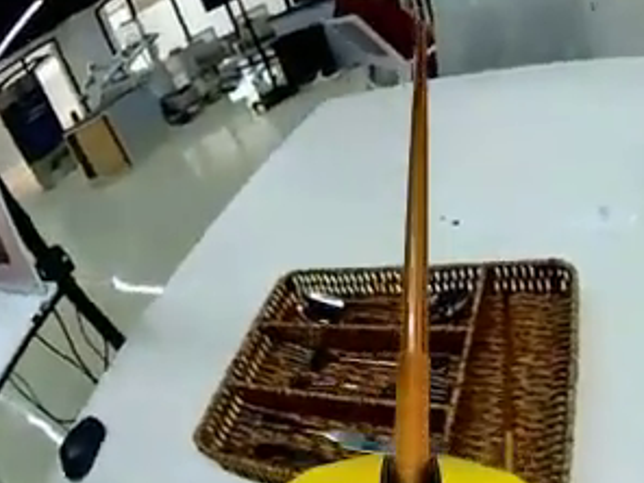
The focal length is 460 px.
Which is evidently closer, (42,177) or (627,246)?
(627,246)

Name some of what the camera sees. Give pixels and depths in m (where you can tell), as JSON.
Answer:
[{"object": "wicker tray", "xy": [521, 399], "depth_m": 0.363}, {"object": "long golden utensil", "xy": [414, 290]}]

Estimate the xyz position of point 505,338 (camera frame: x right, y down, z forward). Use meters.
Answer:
(0.180, 0.097, 0.422)

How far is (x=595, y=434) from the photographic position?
0.308 meters

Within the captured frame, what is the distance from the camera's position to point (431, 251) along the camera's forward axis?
0.583 meters

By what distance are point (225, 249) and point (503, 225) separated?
485mm

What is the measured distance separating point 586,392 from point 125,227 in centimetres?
393.8

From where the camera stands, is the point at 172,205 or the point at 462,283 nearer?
the point at 462,283

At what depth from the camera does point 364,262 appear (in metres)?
0.621

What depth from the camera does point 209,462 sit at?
1.519 feet

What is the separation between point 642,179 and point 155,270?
110.71 inches

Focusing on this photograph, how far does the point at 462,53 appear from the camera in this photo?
114.9 cm

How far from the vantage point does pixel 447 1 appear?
1.116 metres

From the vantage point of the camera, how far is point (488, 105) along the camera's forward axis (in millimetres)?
860

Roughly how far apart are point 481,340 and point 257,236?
0.481 metres

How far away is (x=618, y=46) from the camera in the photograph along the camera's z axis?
7.071ft

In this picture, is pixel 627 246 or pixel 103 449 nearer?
pixel 627 246

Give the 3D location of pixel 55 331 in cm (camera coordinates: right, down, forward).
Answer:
(-192.3, 60.9, 282.2)
